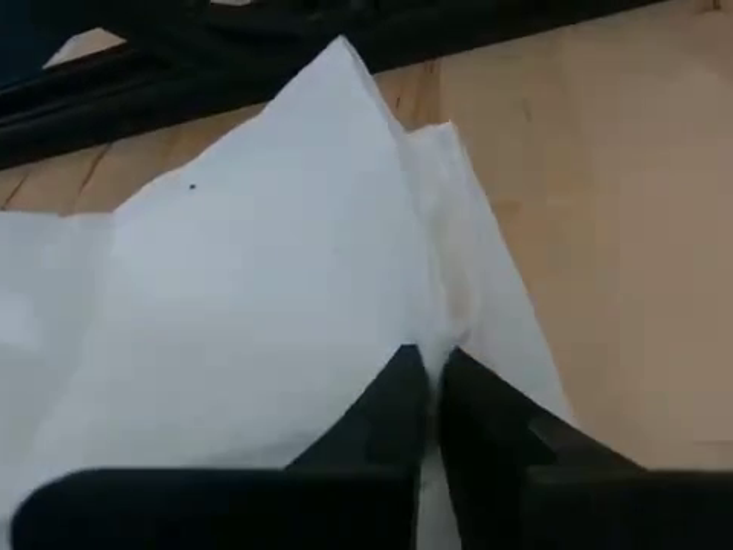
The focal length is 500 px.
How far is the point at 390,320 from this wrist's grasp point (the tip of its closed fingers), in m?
0.027

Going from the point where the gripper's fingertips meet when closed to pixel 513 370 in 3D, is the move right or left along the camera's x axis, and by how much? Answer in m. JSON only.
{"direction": "right", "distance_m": 0.022}

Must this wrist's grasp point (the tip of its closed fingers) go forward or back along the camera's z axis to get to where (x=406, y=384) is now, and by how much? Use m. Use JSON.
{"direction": "back", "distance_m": 0.026}

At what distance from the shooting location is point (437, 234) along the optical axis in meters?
0.140

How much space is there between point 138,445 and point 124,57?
21.8 centimetres

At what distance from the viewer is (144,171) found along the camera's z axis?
237 mm

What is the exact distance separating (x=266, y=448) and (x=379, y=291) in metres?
0.051

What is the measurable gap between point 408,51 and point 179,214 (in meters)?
0.121

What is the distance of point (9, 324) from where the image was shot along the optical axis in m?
0.181

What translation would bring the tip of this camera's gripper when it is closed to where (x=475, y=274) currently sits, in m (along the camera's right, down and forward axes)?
(0.017, -0.019, 0.023)

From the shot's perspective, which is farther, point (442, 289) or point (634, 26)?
point (634, 26)

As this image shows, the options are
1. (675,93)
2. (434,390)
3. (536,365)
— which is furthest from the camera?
(675,93)

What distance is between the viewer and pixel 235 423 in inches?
5.22

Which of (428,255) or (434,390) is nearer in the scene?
(434,390)

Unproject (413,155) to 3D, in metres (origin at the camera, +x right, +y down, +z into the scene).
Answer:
(0.015, -0.039, 0.162)

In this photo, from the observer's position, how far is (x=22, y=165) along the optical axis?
0.286 metres

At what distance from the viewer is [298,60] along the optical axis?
0.227 metres

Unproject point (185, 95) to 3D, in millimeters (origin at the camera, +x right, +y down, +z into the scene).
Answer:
(-90, -89, 246)

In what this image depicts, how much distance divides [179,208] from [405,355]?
0.437 ft

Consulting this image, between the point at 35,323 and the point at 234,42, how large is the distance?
0.484 ft

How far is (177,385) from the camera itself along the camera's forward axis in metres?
0.147

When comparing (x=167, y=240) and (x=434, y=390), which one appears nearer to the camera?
(x=434, y=390)

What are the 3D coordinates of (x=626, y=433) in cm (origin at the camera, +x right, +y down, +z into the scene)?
(5.4, 3.3, 10.1)

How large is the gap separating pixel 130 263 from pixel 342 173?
0.088 metres

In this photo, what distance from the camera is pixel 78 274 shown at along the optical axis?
192 millimetres

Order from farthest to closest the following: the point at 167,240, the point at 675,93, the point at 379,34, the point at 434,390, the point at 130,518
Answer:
the point at 379,34, the point at 167,240, the point at 675,93, the point at 434,390, the point at 130,518

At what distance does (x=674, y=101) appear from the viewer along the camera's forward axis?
15.7 centimetres
